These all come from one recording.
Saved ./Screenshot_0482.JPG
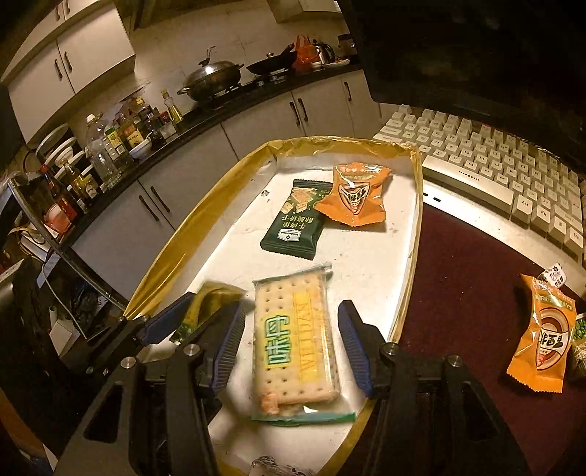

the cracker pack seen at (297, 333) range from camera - 125 mm.
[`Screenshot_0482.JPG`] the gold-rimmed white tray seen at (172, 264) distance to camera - 186 mm.
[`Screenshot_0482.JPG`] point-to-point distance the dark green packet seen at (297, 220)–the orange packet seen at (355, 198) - 57 mm.
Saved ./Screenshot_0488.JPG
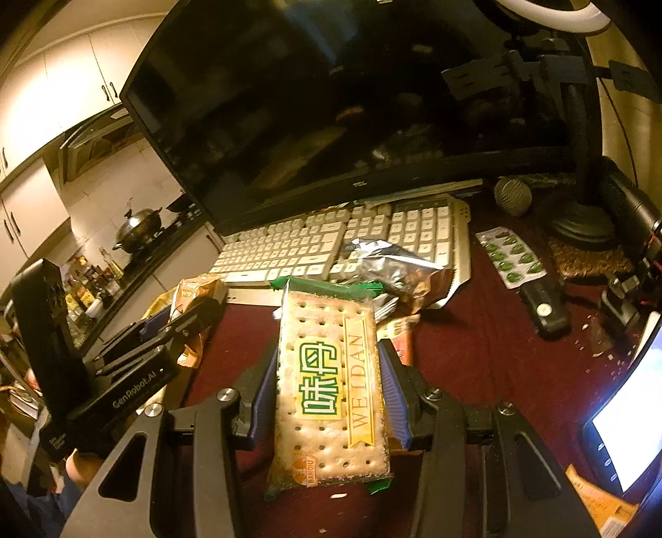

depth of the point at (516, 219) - 243 mm.
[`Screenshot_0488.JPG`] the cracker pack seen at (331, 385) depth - 97 mm.
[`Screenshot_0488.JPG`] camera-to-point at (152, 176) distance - 1327 mm.
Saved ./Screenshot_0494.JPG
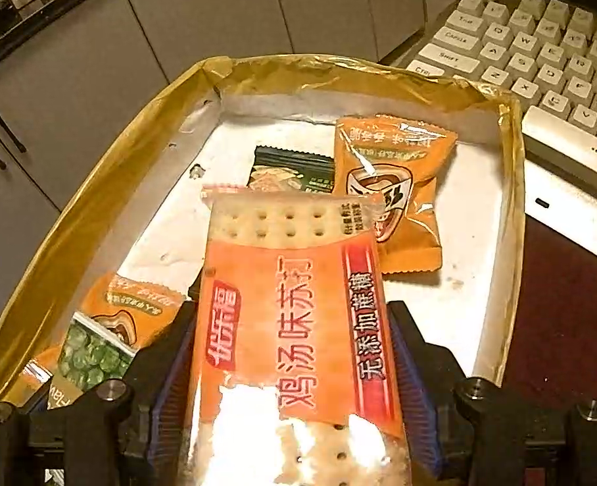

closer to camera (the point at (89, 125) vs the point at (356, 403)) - The point at (356, 403).
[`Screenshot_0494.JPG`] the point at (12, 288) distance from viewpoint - 801 mm.
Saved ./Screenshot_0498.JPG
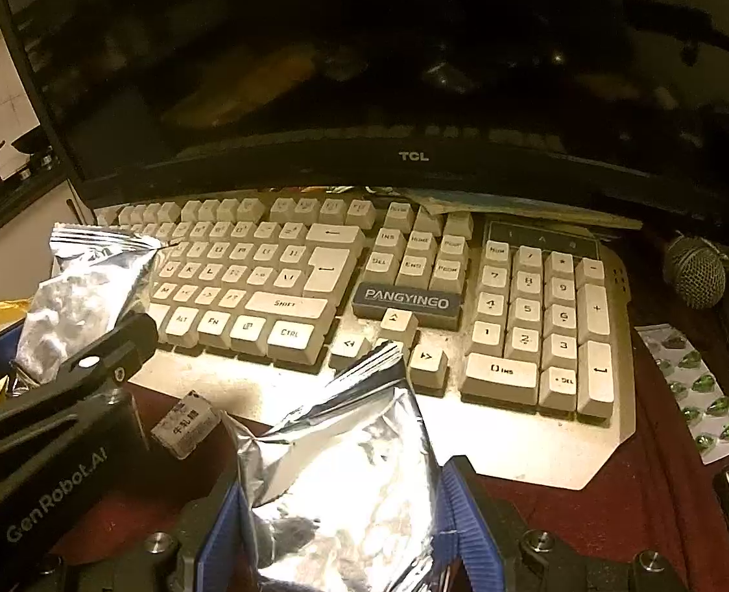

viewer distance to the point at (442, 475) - 104 mm.
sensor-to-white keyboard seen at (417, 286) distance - 215 mm.
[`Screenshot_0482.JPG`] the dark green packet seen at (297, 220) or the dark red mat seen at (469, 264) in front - The dark red mat.
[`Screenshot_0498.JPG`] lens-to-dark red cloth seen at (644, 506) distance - 123 mm.
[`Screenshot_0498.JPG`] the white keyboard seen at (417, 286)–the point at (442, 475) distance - 124 mm.
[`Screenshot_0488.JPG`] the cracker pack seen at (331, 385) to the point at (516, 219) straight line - 294 mm.
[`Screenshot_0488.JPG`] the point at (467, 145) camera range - 245 mm.
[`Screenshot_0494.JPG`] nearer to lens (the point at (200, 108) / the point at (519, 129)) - The point at (519, 129).
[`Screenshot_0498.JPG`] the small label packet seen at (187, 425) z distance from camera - 173 mm.
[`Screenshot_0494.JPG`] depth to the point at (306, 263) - 121 mm.
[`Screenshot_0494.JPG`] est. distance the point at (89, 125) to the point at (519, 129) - 853 mm.
